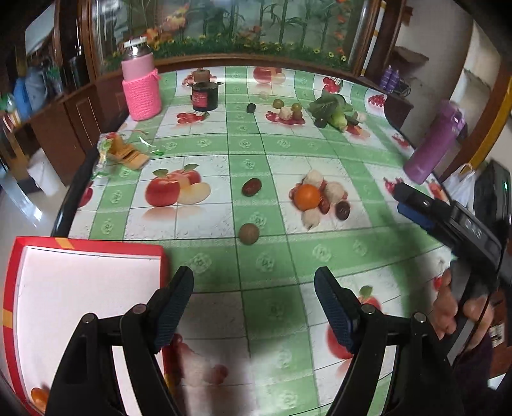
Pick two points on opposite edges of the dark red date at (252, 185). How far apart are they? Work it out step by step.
Physical span: about 2.8 cm
Edges: (243, 195), (259, 179)
Span in the image = sqrt((259 - 243)^2 + (195 - 179)^2) = 23 px
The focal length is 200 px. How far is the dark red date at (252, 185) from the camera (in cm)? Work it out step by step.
Depth = focal length * physical span / span in the image = 200 * 2.8 / 23 = 24.3 cm
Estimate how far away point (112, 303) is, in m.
0.144
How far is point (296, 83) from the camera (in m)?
0.458
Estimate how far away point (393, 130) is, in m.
0.480
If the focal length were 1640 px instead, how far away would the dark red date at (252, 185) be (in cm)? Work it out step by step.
Depth = focal length * physical span / span in the image = 1640 * 2.8 / 23 = 199.7 cm
